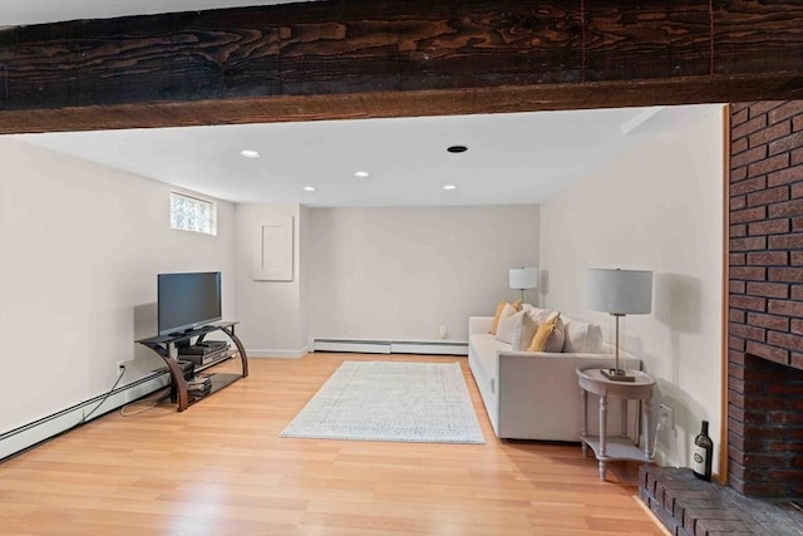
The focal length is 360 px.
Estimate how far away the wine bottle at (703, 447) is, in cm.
193.5
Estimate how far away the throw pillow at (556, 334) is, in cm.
287.1
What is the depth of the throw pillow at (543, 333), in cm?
288.7
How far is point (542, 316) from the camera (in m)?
3.708
